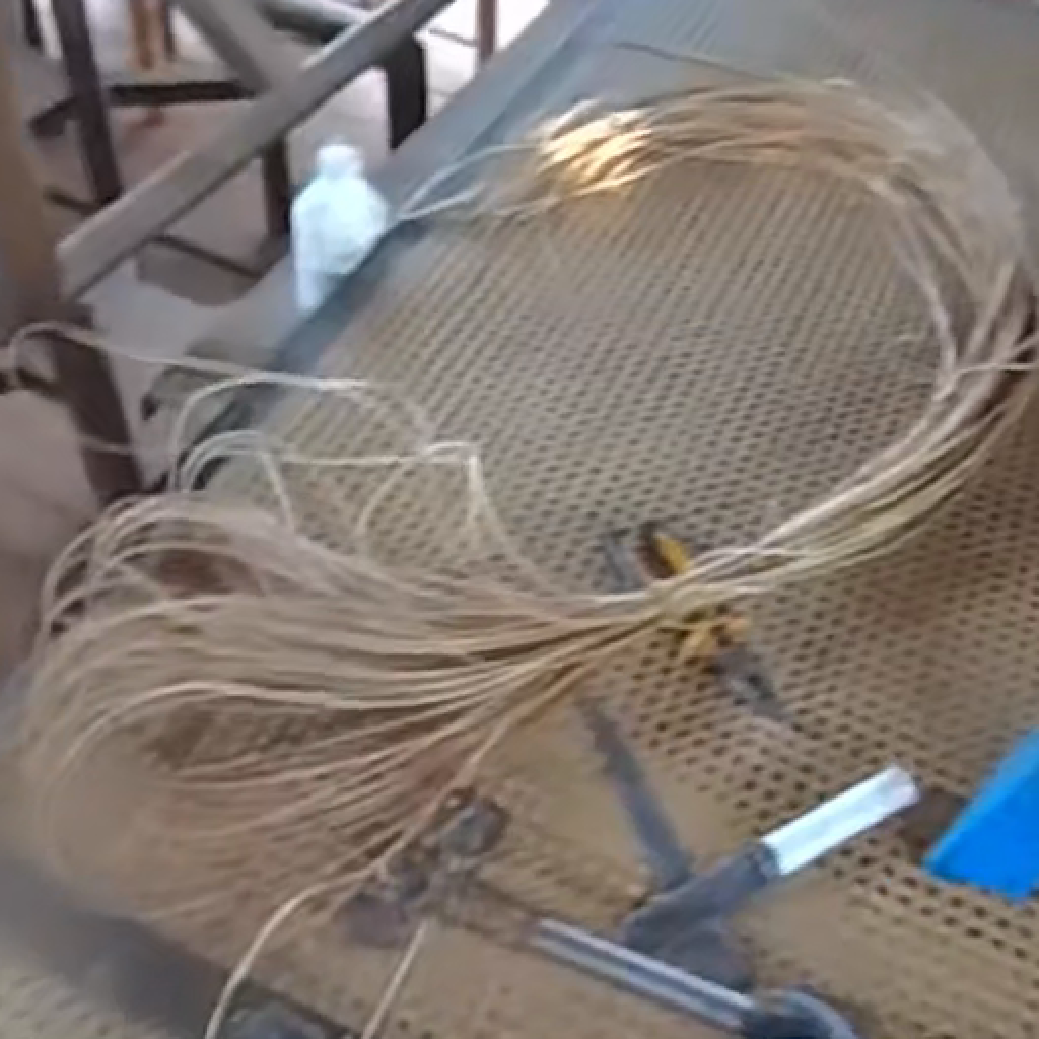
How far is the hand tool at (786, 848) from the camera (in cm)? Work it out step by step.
Opposite edges: (624, 945), (916, 783)
Actual span parallel to the image plane ≈ 18.5 cm
Span in the image = sqrt((916 - 624)^2 + (945 - 783)^2) = 334 px
Focal length ≈ 1270 px
Depth = focal length * actual span / span in the image = 1270 * 18.5 / 334 = 70.3 cm
